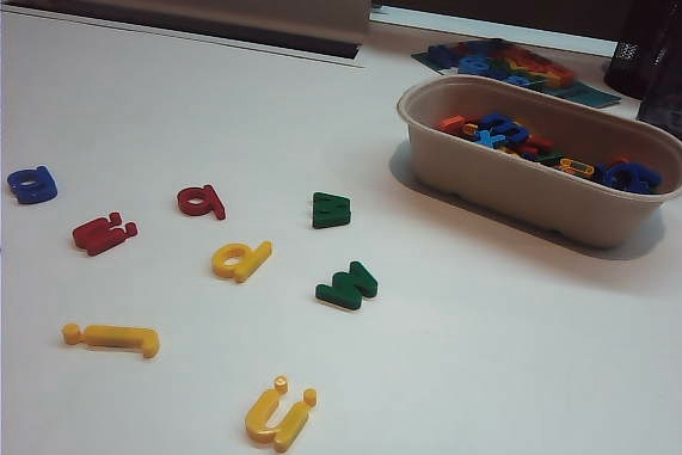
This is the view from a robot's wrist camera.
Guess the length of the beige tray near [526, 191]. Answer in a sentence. I'd say 15.5 cm.
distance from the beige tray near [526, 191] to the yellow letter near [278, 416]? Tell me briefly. Looks like 19.8 cm.
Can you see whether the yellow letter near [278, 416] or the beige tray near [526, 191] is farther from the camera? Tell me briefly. The beige tray.
